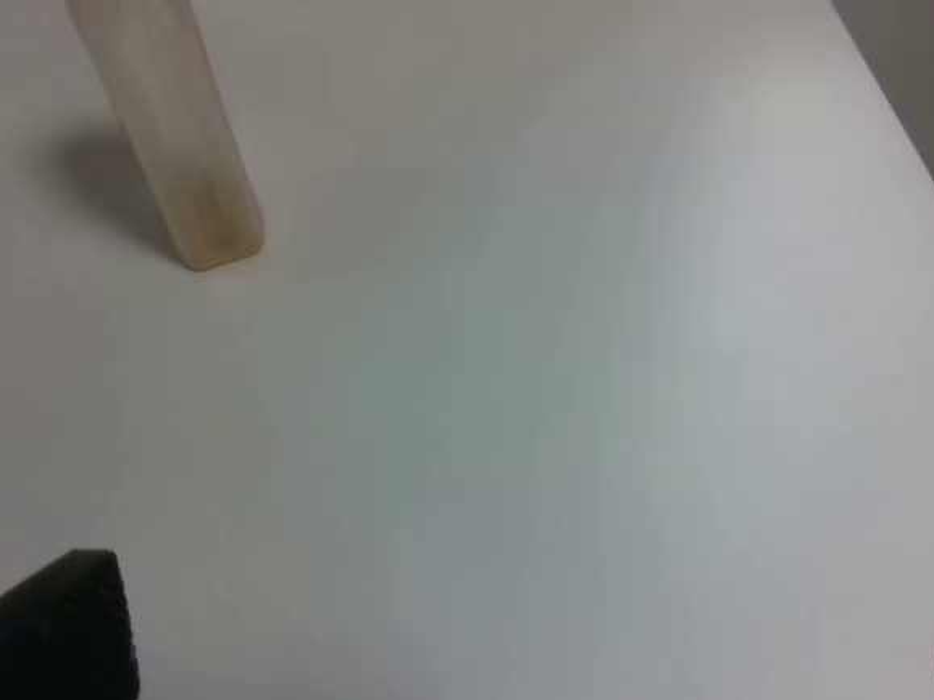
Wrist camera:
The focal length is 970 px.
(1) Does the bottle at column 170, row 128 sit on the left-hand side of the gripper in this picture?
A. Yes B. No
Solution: A.
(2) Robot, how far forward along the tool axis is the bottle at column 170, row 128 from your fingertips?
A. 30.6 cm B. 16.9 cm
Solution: A.
